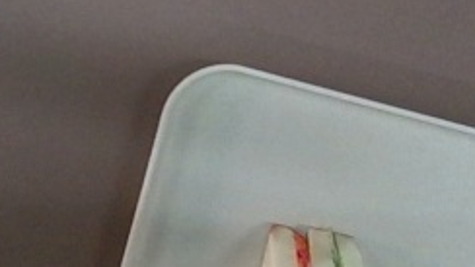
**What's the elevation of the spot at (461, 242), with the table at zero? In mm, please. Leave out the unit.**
0

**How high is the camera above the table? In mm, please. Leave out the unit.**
392

